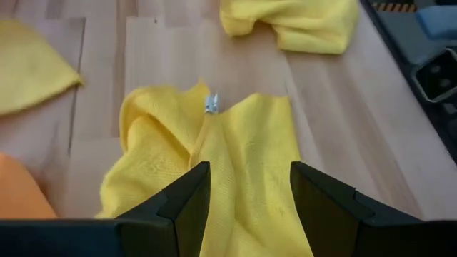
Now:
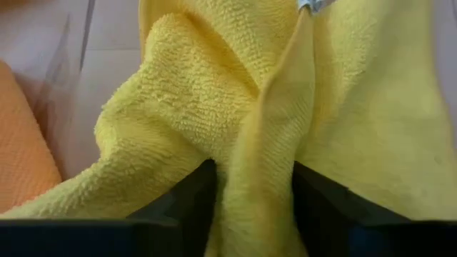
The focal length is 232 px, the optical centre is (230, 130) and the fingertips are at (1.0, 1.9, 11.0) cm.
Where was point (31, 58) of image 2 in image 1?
[30, 153]
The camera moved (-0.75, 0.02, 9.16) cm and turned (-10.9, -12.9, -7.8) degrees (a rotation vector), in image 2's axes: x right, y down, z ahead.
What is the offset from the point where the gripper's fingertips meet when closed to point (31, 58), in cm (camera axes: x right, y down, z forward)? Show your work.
Same point in image 1: (30, 153)
Lens distortion: small
With the camera's turn undone = (30, 153) rotated by (10.9, 12.9, 7.8) degrees = (108, 88)
Disparity in x = 108 − 31 = 77 px
Pixels from centre = 108 − 230 = -122 px
Depth = (focal length × move right − pixels from centre × move ahead) / disparity = (232 × (-0.75) − (-122) × 9.16) / 77 = (-174 − (-1117.52)) / 77 = 943.52 / 77 = 12.3 cm
Right of the camera ≈ -10.7 cm
Down from the camera ≈ -3.9 cm
Offset = (right, down, depth) − fingertips = (-10.7, -3.9, 12.3) − (1.0, 1.9, 11.0) = (-11.7, -5.8, 1.3) cm
Would closing now pinch that exact spot? no
